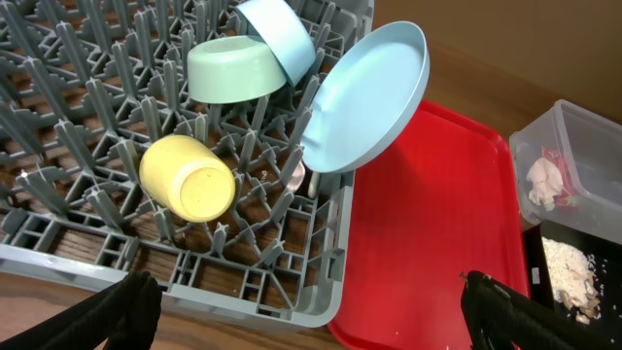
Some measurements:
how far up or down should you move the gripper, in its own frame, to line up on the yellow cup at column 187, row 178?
Down by 4.1 centimeters
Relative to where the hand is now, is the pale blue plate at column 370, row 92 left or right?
Right
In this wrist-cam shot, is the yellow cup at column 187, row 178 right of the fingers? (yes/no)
No
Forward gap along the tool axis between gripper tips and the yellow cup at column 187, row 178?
15.6 centimeters
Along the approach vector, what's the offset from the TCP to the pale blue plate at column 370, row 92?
30.4 centimeters
